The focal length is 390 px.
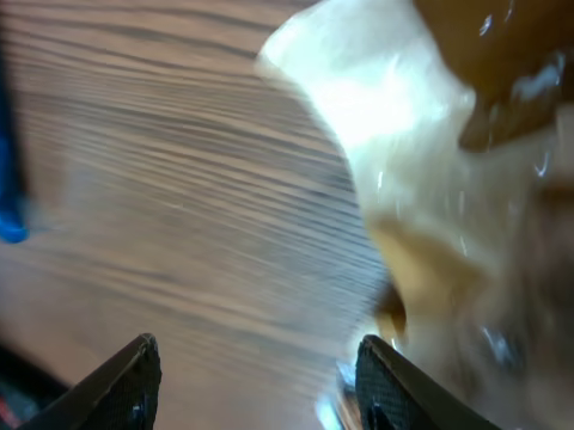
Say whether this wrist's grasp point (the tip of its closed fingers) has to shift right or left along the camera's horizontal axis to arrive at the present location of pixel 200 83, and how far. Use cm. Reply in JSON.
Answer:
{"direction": "left", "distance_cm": 2.6}

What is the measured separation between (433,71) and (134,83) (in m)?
0.119

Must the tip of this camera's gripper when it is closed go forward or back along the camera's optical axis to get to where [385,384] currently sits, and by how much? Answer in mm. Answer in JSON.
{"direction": "back", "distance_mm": 18}

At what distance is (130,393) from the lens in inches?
2.90

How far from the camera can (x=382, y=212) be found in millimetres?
140

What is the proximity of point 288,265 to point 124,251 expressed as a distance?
4.26 inches

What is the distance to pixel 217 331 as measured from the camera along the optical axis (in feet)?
0.714

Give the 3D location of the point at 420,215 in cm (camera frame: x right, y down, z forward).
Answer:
(4.4, 0.0, 13.4)

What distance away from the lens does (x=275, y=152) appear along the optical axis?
148 mm

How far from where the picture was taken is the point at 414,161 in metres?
0.128

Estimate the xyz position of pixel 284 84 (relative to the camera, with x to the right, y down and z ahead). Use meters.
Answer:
(-0.001, -0.045, 0.135)

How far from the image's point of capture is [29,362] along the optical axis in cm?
39.2

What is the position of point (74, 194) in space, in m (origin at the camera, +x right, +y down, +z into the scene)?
(-0.125, -0.012, 0.219)

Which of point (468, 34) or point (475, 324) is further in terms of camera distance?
point (475, 324)

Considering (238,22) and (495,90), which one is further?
(238,22)

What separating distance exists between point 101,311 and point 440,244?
0.236 m

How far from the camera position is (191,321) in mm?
224

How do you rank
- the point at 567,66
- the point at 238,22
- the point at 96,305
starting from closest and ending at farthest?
the point at 567,66, the point at 238,22, the point at 96,305

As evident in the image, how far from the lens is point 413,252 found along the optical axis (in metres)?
0.140

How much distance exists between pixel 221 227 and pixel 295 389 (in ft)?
0.330

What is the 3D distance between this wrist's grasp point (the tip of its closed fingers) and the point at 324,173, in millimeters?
73

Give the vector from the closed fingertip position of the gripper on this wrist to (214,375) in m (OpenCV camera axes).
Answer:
(-0.038, 0.066, 0.145)

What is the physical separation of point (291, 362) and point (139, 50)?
0.537 ft

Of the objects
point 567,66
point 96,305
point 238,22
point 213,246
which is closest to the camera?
point 567,66

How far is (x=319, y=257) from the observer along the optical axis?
6.40 inches

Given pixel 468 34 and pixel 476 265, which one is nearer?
pixel 468 34

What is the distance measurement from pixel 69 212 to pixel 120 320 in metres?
0.085
